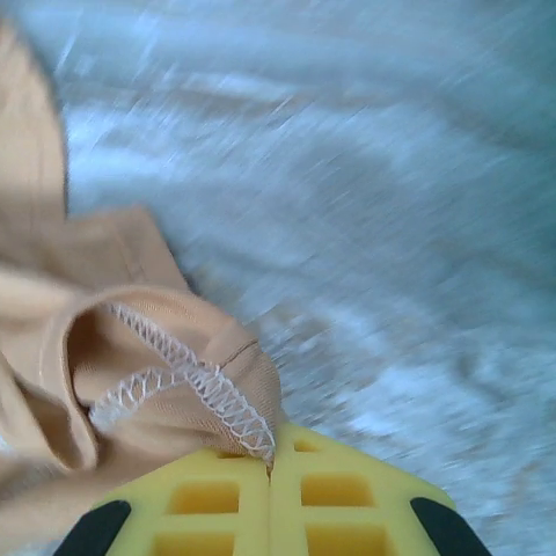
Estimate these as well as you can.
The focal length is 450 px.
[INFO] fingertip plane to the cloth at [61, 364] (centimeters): 5.3
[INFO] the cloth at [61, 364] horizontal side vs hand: left
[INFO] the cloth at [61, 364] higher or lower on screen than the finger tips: higher
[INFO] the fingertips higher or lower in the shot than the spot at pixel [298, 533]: higher
